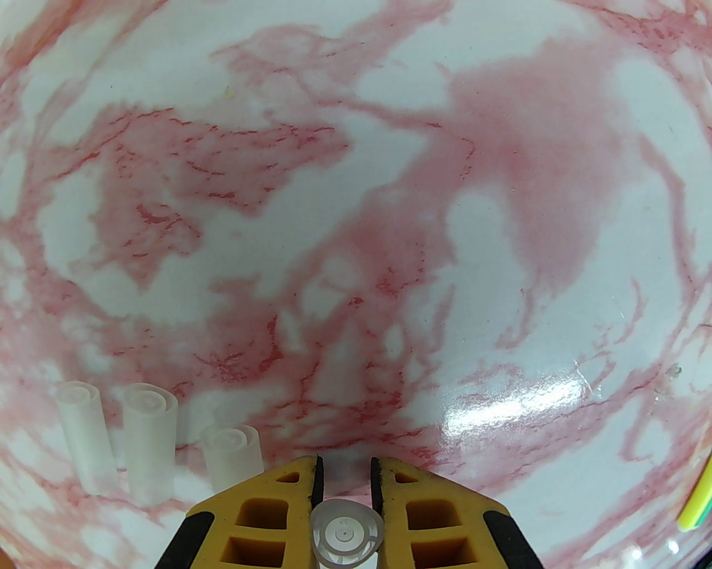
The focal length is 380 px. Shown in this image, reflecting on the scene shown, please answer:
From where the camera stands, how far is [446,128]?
0.075 metres

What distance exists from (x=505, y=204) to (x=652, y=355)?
0.074 metres

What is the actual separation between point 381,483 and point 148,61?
115mm

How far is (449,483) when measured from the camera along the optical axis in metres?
0.072

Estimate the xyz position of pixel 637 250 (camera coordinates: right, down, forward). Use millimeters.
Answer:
(81, -10, 80)

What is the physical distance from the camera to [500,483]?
0.096 meters

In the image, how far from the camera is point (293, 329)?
0.085m

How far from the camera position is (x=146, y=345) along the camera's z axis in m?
0.087

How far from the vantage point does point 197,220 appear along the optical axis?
3.14 inches

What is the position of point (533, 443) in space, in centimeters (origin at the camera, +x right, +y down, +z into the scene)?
(5.4, 4.6, 9.2)

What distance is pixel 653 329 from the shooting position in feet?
0.278

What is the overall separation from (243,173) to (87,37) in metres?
0.072

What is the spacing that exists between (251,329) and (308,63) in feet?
0.203

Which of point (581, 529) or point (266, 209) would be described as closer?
point (266, 209)

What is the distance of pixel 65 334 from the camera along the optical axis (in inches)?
3.42

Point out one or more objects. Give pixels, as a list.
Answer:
- clear pen cap [346,535]
